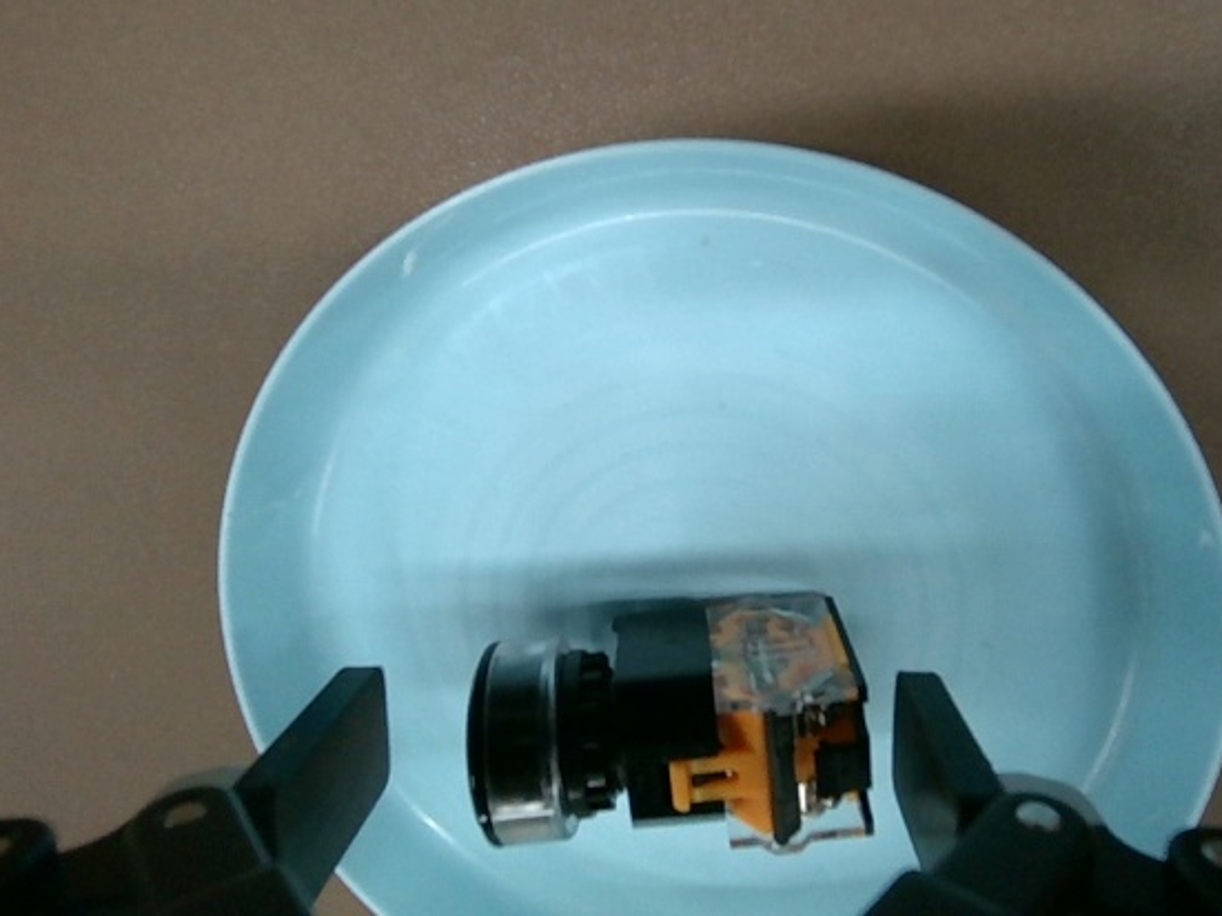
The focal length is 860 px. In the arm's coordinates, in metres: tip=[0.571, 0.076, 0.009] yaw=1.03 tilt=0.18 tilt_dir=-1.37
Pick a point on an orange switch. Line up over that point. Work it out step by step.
Orange switch: at (710, 721)
Going straight down, the gripper lands at: (640, 718)
Gap right in the picture ≈ 0.016 m
Gap up in the picture ≈ 0.013 m
Picture right, in the arm's axes = (cos(yaw), sin(yaw)) = (cos(1.03), sin(1.03)) = (0.515, 0.857)
Picture up, in the arm's axes = (-sin(yaw), cos(yaw)) = (-0.857, 0.515)
Move = gap right * picture right + gap up * picture up = 0.016 * (0.515, 0.857) + 0.013 * (-0.857, 0.515) = (-0.003, 0.020) m
Target = tip + move = (0.571, 0.076) + (-0.003, 0.020) = (0.568, 0.096) m
Distance to move = sqrt((-0.003)^2 + 0.020^2) = 0.02022 m
Lined up already (within 0.02 m)? 0.02022 >= 0.02, so no
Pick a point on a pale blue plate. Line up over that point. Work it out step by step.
Pale blue plate: at (710, 360)
Going straight down, the gripper lands at: (640, 718)
Gap right in the picture ≈ 0.014 m
Gap up in the picture ≈ 0.068 m
Picture right, in the arm's axes = (cos(yaw), sin(yaw)) = (cos(1.03), sin(1.03)) = (0.515, 0.857)
Picture up, in the arm's axes = (-sin(yaw), cos(yaw)) = (-0.857, 0.515)
Move = gap right * picture right + gap up * picture up = 0.014 * (0.515, 0.857) + 0.068 * (-0.857, 0.515) = (-0.051, 0.047) m
Target = tip + move = (0.571, 0.076) + (-0.051, 0.047) = (0.520, 0.123) m
Distance to move = sqrt((-0.051)^2 + 0.047^2) = 0.069 m
Lined up already (within 0.02 m)? 0.069 >= 0.02, so no
